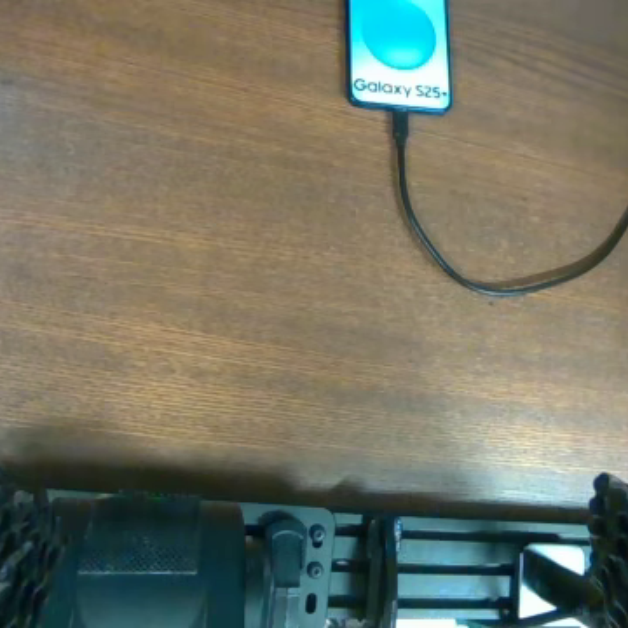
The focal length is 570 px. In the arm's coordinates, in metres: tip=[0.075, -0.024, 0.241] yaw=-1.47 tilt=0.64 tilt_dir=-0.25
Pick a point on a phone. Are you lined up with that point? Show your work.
Phone: at (400, 54)
Going straight down, the gripper lands at: (218, 427)
Offset right in the picture ≈ 0.113 m
Offset up in the picture ≈ 0.256 m
Picture right, in the arm's axes = (cos(yaw), sin(yaw)) = (cos(-1.47), sin(-1.47)) = (0.101, -0.995)
Picture up, in the arm's axes = (-sin(yaw), cos(yaw)) = (0.995, 0.101)
Move = offset right · picture right + offset up · picture up = 0.113 · (0.101, -0.995) + 0.256 · (0.995, 0.101) = (0.266, -0.087) m
Goal = tip + move = (0.075, -0.024) + (0.266, -0.087) = (0.341, -0.111) m
Length of the move = √(0.266² + (-0.087)²) = 0.280 m
Lined up (within 0.02 m)? 0.280 ≥ 0.02, so no
